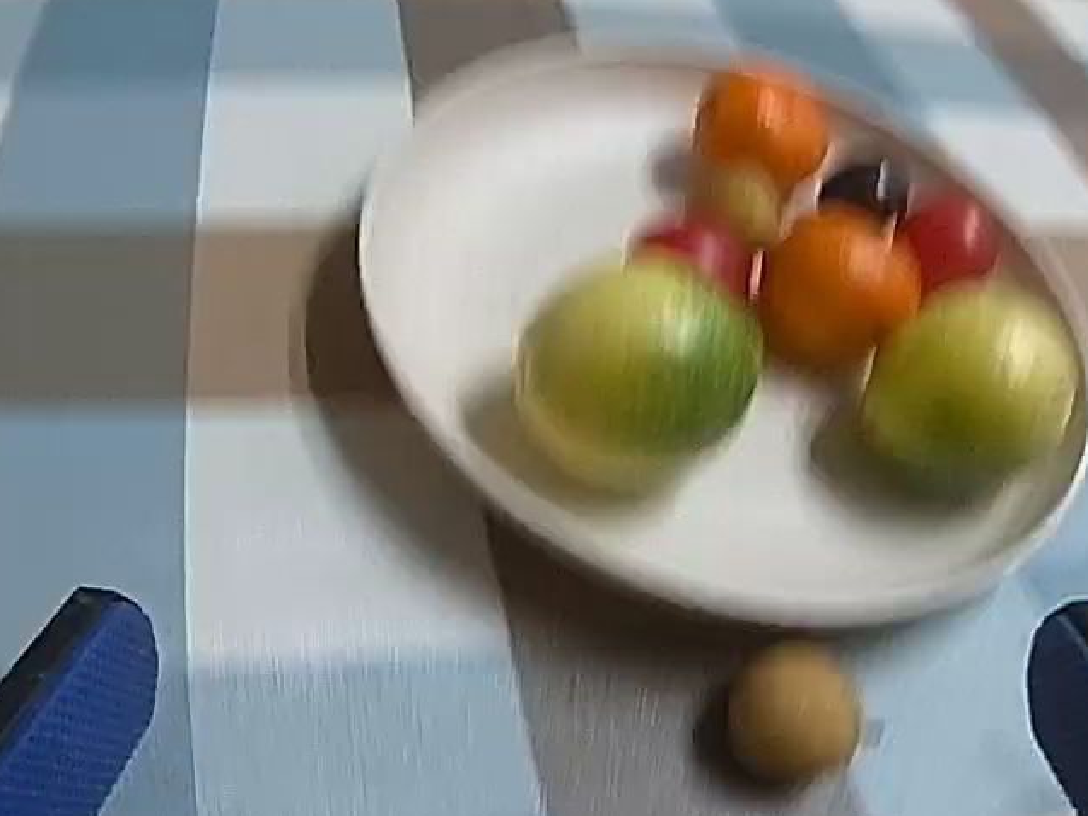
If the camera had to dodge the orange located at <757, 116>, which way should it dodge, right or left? Left.
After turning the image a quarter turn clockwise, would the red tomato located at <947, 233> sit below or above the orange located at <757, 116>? Below.
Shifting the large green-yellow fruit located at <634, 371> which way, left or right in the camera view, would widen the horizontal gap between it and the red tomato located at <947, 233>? Left.
